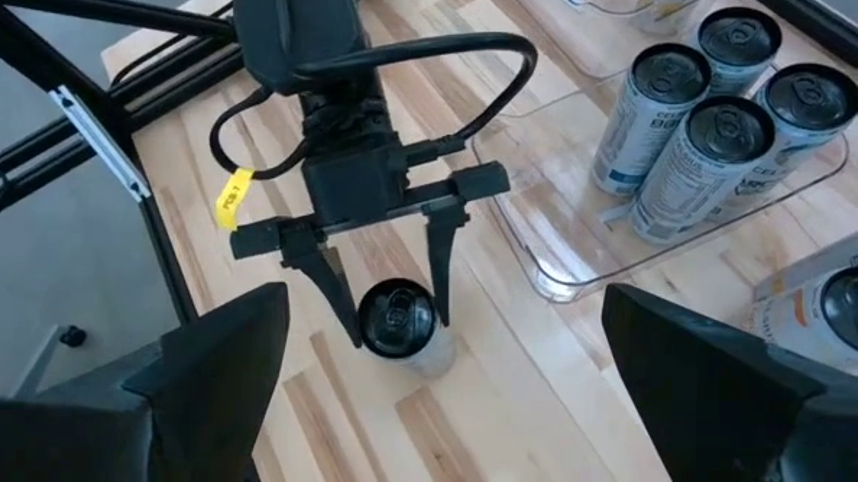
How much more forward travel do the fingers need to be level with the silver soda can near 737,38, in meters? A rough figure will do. about 0.27 m
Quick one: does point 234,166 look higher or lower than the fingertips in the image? higher
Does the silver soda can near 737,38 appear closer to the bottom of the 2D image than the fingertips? no
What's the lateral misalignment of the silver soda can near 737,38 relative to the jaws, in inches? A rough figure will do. right 9 in
